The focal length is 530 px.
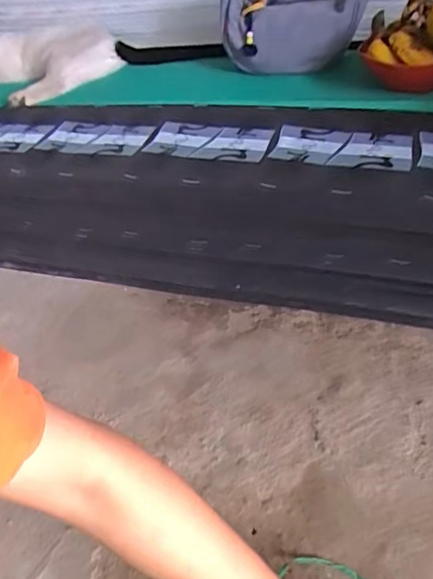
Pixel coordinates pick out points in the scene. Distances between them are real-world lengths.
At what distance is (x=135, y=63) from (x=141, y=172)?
54.7 centimetres

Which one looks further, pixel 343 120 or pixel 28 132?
pixel 28 132

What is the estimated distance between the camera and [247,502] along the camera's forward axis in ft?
1.897

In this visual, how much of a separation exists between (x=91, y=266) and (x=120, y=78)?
19.96 inches

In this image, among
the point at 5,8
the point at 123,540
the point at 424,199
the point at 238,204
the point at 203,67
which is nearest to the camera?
the point at 123,540

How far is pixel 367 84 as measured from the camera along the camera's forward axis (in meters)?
0.938

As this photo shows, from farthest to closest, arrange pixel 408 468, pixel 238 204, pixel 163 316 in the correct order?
pixel 163 316 > pixel 238 204 > pixel 408 468

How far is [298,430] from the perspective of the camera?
0.645 m

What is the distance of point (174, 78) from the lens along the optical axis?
119.1 cm

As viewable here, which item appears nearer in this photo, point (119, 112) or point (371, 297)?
point (371, 297)

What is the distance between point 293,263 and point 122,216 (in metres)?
0.279

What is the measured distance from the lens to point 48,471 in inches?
10.92

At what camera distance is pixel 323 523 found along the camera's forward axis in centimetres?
54.8

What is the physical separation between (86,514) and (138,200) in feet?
1.905

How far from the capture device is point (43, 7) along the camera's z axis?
4.398 ft

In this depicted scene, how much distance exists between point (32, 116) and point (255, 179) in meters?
0.591

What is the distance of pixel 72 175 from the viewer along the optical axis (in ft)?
2.695

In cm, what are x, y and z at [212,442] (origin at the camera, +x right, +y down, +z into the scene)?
(-0.5, 18.7, 63.7)

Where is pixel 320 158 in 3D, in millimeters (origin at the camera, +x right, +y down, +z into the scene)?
(153, -192, 788)

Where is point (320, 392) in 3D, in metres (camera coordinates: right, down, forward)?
(0.136, 0.135, 0.685)

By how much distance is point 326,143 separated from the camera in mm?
811

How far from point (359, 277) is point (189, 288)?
27.7cm
